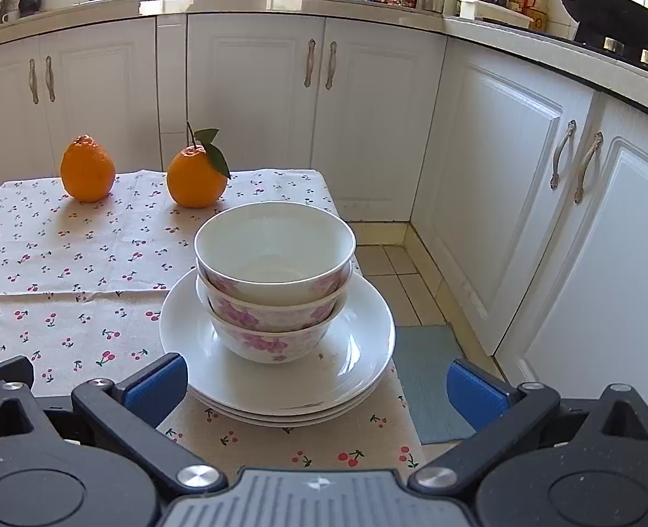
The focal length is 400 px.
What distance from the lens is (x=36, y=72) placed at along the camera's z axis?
0.864 metres

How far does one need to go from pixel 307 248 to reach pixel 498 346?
787 mm

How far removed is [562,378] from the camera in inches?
27.01

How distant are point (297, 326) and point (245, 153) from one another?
101.6 centimetres

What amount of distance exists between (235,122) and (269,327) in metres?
0.994

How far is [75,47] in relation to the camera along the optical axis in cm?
86.0

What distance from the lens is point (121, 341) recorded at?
0.319m

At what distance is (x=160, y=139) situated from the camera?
3.582 feet

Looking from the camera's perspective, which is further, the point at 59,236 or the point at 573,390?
the point at 573,390

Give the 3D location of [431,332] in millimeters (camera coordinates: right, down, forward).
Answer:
(307, 198, 1122)

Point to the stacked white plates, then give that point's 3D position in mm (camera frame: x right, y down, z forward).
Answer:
(364, 354), at (31, 70, 306)

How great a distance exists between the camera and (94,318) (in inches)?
13.20

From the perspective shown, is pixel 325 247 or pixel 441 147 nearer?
pixel 325 247

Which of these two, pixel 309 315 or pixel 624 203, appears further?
pixel 624 203

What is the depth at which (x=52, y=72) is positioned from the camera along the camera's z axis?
34.64 inches

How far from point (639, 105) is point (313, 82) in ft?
2.805

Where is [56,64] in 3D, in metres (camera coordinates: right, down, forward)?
(-0.768, -0.575, 0.871)

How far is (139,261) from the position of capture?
412 mm
